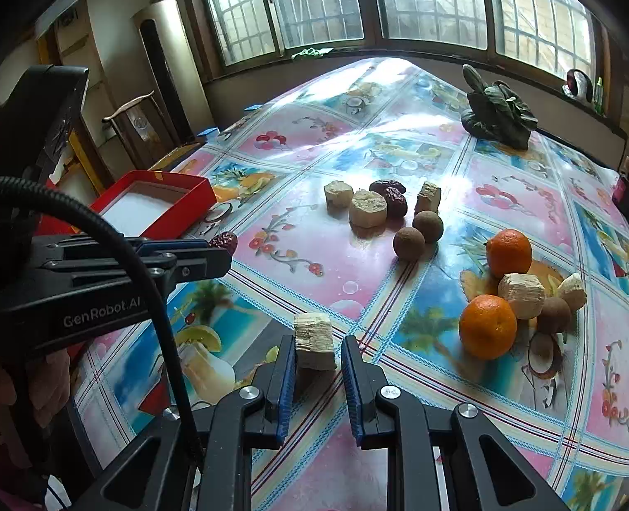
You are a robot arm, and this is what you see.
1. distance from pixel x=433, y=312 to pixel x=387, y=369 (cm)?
4.5 cm
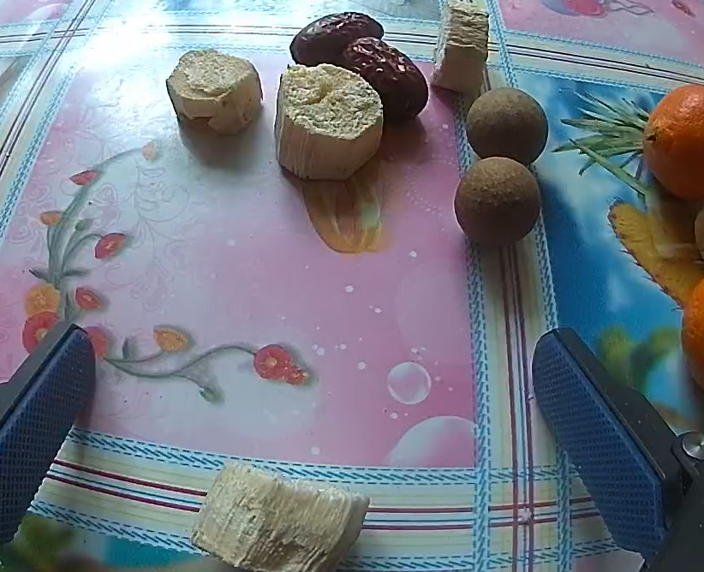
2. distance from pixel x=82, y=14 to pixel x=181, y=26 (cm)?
4.7 cm
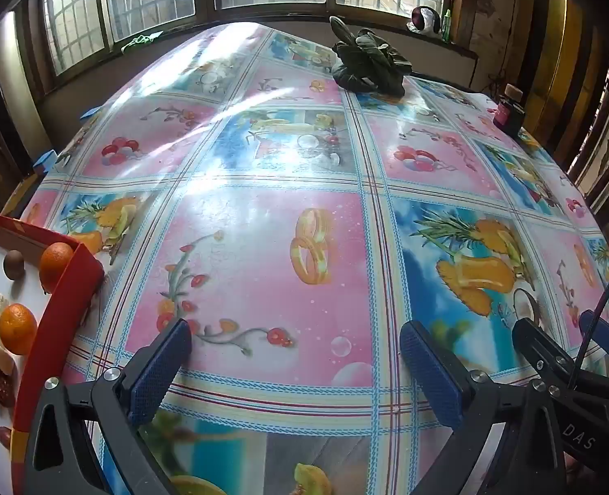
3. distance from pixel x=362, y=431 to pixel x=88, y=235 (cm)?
22.3 cm
